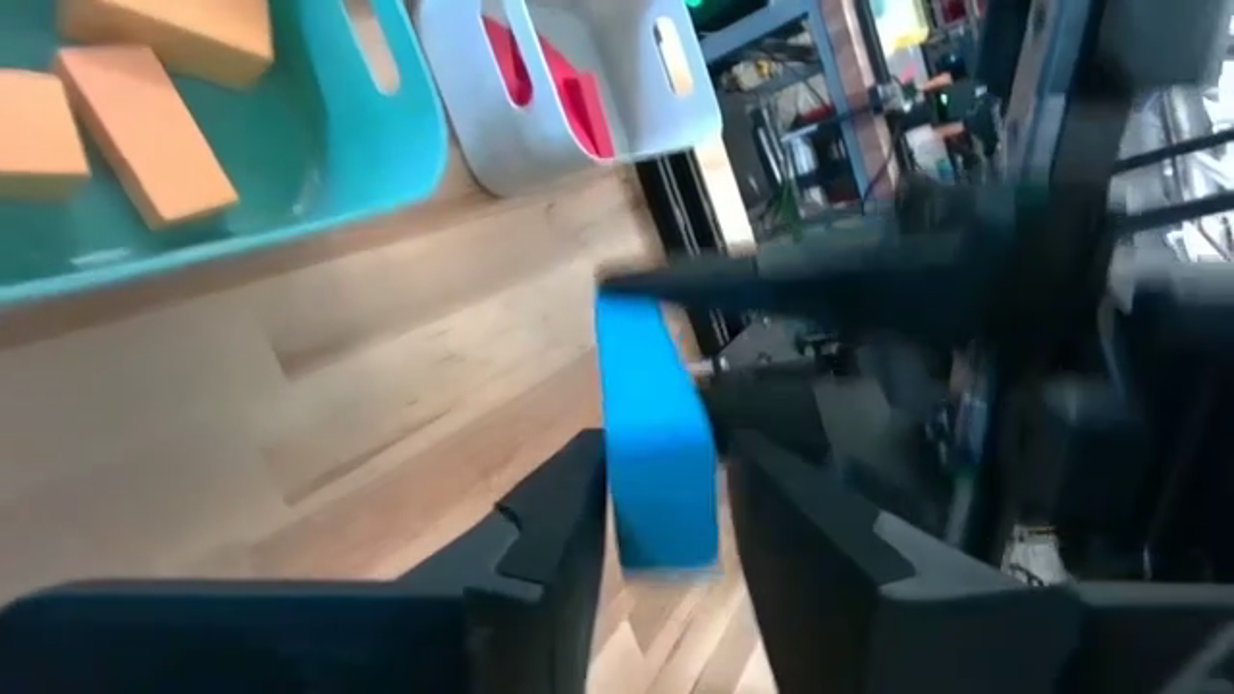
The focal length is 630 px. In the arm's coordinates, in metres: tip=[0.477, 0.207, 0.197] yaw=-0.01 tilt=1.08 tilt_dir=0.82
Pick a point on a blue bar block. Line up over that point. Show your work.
Blue bar block: at (646, 425)
Where the gripper would land: (215, 526)
Offset right in the image ≈ -0.020 m (measured in the arm's xy plane; from this camera angle, the point appears right of the landing spot)
Offset up in the image ≈ 0.002 m
Image right, in the arm's axes = (cos(yaw), sin(yaw)) = (cos(-0.01), sin(-0.01)) = (1.000, -0.010)
Image up, in the arm's axes = (-sin(yaw), cos(yaw)) = (0.010, 1.000)
Move = offset right × image right + offset up × image up = -0.020 × (1.000, -0.010) + 0.002 × (0.010, 1.000) = (-0.020, 0.002) m
New position = tip + move = (0.477, 0.207) + (-0.020, 0.002) = (0.457, 0.209) m
Length of the move = √((-0.020)² + 0.002²) = 0.02010 m
Lined up before the move (within 0.02 m)? 0.02010 ≥ 0.02, so no
